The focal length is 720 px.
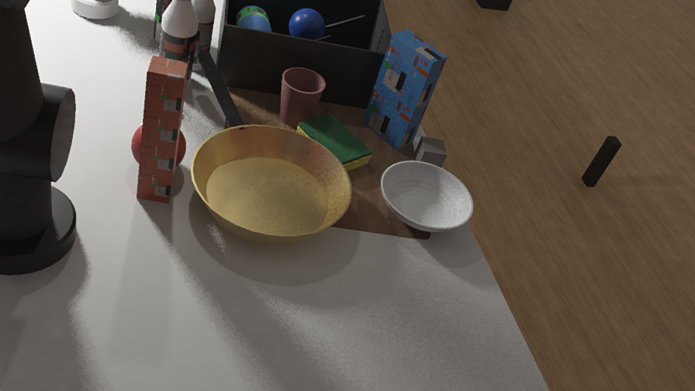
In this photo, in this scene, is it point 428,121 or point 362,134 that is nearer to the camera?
point 362,134

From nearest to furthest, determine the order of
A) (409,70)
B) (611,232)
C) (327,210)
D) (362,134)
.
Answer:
(327,210) < (409,70) < (362,134) < (611,232)

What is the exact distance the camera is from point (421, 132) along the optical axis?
1.32m

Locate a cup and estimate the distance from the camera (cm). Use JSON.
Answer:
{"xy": [299, 101], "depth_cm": 118.4}

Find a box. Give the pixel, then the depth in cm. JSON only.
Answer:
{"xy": [160, 128], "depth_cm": 93.7}

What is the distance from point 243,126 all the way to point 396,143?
0.28 metres

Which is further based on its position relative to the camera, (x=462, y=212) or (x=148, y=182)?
(x=462, y=212)

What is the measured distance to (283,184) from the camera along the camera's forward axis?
1114 mm

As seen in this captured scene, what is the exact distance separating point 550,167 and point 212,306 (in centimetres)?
190.4

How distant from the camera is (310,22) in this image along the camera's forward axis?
1.29m

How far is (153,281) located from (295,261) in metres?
0.20

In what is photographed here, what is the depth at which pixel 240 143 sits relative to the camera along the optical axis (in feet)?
3.71

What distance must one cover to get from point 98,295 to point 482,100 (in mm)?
2141

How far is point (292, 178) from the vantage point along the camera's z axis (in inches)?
44.48

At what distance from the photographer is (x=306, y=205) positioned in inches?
42.97

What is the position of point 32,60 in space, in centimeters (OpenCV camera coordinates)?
(-30.7, -13.1, 70.0)

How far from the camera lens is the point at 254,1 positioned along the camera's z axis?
1373mm

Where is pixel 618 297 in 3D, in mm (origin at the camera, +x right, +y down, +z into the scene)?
(820, 308, 2170)

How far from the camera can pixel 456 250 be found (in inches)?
43.84

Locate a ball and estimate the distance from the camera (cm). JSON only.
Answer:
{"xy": [307, 24], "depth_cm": 129.3}
